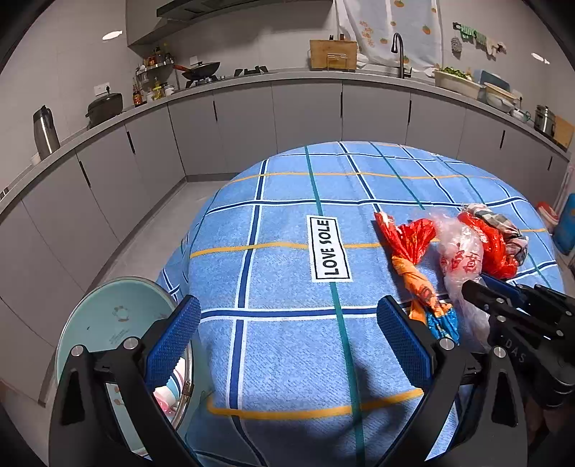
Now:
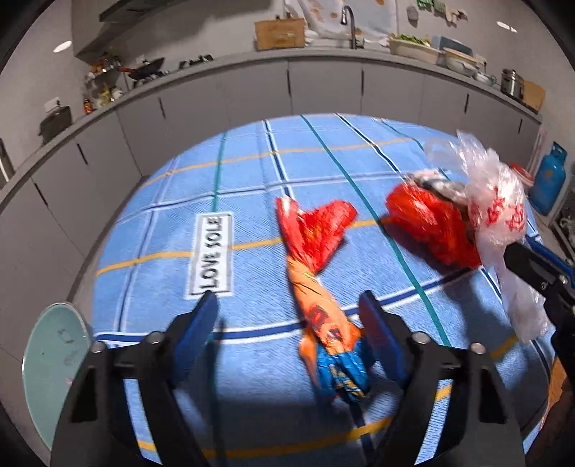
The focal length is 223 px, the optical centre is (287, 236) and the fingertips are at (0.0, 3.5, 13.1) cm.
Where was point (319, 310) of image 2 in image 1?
[427, 289]
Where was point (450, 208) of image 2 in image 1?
[496, 233]
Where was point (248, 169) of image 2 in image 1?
[339, 183]
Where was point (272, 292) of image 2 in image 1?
[381, 281]
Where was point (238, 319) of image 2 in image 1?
[359, 299]
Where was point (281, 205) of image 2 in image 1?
[381, 218]
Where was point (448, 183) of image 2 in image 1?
[494, 215]
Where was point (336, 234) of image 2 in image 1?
[425, 243]
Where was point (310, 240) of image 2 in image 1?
[408, 245]
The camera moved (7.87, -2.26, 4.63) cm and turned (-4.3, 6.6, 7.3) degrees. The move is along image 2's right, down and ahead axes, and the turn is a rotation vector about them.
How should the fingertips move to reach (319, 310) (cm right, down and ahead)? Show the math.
Same point in image 1: (427, 289)
Lens distortion: too large to triangulate
Depth by eye ≈ 11.3 cm
Right of the camera ≈ 1.7 cm
Down from the camera ≈ 4.0 cm
From the fingertips = (right, down, depth) − fingertips = (1.7, 4.0, 11.3) − (0.0, 3.5, 13.1) = (1.7, 0.5, -1.8) cm
If I closed now, would that point be between the fingertips? yes
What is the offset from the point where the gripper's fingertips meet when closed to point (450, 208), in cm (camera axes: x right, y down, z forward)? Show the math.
Same point in image 1: (496, 233)
Lens distortion: too large to triangulate
Depth by eye ≈ 13.8 cm
Right of the camera ≈ 12.7 cm
Down from the camera ≈ -2.2 cm
From the fingertips = (right, down, depth) − fingertips = (12.7, -2.2, 13.8) − (0.0, 3.5, 13.1) = (12.7, -5.7, 0.7) cm
If I closed now, would that point be between the fingertips? no
